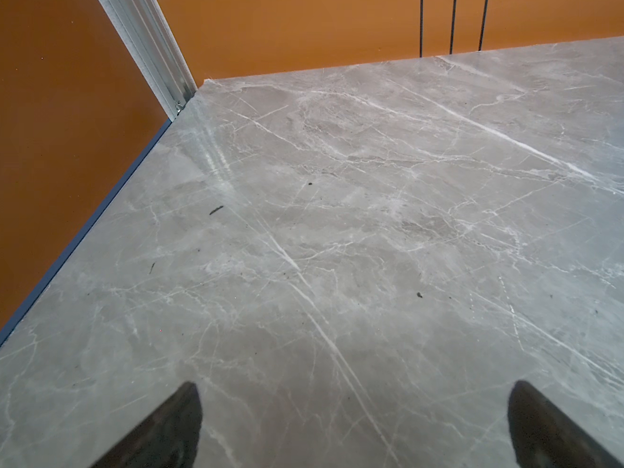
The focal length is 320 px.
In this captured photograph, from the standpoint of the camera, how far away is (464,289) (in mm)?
176

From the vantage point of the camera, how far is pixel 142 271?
0.248m

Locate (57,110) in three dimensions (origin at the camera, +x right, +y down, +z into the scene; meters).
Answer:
(-0.240, -0.113, 0.339)

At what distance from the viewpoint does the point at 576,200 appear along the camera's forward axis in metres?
0.191

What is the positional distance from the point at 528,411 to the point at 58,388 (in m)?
0.239

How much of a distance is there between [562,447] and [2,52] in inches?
16.84

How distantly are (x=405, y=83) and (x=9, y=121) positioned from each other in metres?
0.360

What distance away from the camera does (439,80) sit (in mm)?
321

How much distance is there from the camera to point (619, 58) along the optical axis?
27.5 centimetres

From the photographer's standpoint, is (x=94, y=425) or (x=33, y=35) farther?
(x=33, y=35)

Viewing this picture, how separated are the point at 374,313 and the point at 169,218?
18.7 cm

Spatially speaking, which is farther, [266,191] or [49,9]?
[49,9]

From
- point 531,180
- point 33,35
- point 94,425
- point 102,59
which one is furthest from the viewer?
point 102,59

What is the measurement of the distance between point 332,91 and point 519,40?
0.240 meters

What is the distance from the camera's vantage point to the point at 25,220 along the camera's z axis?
0.309 meters

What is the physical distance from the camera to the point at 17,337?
0.784 ft

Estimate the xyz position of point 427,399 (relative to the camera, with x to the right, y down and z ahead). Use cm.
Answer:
(5.6, 7.3, 14.9)

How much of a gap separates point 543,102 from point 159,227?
349mm

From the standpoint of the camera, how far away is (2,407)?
20.8 centimetres

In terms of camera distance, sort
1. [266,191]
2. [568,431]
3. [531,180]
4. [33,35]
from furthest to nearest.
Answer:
[33,35], [266,191], [531,180], [568,431]

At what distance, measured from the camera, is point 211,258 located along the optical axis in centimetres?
24.1

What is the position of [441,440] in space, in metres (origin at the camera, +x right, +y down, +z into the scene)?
(0.058, 0.085, 0.138)

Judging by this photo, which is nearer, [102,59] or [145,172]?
[145,172]
